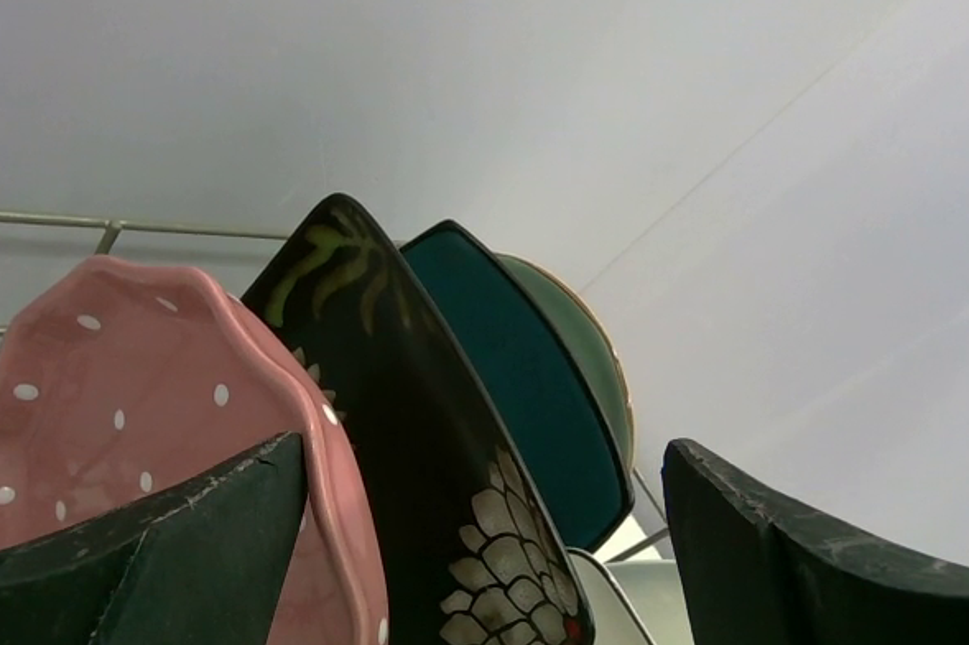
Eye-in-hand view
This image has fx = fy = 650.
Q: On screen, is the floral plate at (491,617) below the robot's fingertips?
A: yes
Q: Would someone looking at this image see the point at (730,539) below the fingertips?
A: yes
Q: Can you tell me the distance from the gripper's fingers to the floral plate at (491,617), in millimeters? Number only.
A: 98
